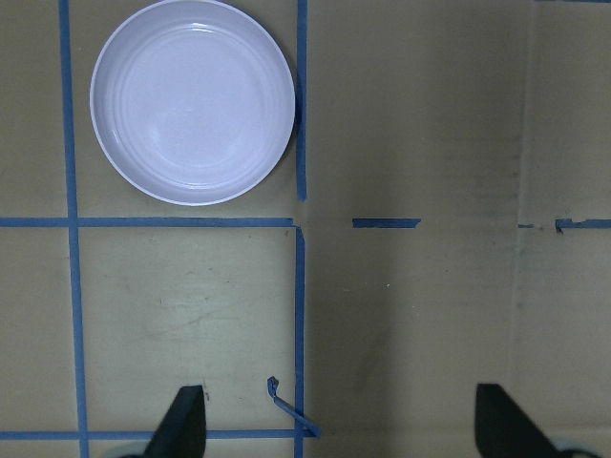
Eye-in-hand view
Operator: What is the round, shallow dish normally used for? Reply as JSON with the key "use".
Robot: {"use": "serving or holding food"}
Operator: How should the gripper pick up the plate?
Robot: Pinch it gently by the rim and keep it level as you lift.
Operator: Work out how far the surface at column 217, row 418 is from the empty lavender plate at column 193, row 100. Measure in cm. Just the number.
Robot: 34.9
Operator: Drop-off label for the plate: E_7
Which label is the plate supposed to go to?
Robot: E_7
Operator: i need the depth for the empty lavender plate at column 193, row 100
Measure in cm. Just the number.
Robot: 45.5
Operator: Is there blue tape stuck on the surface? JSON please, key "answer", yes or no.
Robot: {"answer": "yes"}
